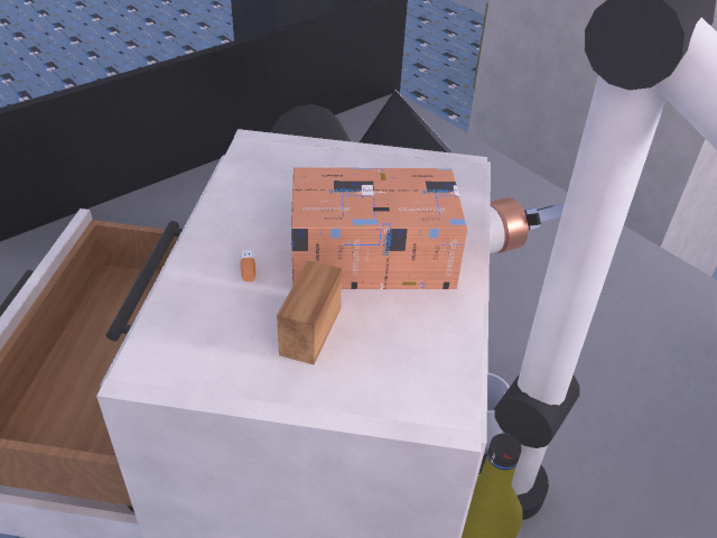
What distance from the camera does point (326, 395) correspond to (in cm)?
49.0

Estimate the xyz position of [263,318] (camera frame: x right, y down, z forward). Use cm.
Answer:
(-7.2, 3.8, 54.1)

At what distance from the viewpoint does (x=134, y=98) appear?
4.461 ft

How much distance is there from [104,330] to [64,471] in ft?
0.667

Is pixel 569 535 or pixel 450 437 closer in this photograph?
pixel 450 437

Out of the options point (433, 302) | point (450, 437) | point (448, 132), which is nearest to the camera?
point (450, 437)

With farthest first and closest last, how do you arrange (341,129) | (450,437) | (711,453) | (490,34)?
(490,34) → (711,453) → (341,129) → (450,437)

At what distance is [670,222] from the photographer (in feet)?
5.890

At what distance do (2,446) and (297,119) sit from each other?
1.705 ft

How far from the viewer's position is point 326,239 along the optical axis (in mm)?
533

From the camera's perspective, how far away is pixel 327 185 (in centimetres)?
56.6

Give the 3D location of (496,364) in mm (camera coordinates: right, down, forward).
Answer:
(224, 155, 1160)

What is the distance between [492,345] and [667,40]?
2.411 ft

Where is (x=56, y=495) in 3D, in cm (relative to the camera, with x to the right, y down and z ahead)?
(-30.8, 23.2, 73.1)

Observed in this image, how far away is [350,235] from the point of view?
0.532 m

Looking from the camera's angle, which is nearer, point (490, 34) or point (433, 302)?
point (433, 302)

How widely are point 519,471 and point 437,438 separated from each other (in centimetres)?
49.2

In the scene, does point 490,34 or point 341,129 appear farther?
point 490,34

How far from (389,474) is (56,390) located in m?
0.391

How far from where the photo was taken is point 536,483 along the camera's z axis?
0.959 meters

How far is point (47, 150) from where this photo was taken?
51.27 inches

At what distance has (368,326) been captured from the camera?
54.0 centimetres

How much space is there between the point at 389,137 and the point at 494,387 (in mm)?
646
